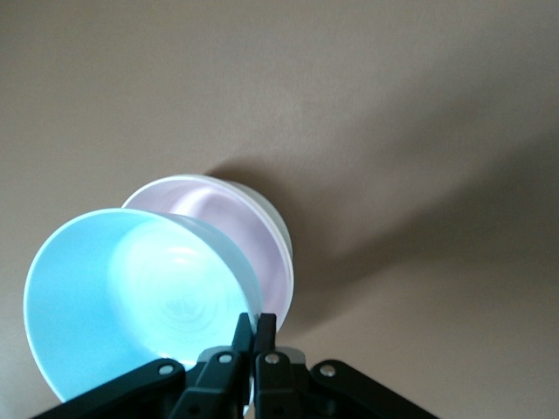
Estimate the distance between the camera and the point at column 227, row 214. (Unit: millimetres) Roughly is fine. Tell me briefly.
Roughly 229 millimeters.

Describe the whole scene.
Two cup-like containers, one light blue and one pale lavender or white, sit close together against a plain beige-grey surface. A black gripper with visible screws reaches in from the bottom edge, and a soft dark shadow stretches away to the right.

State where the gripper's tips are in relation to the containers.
The gripper's tips are at the lower right edge of the blue container, in front of the pale one.

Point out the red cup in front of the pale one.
The front cup is light blue, not red.

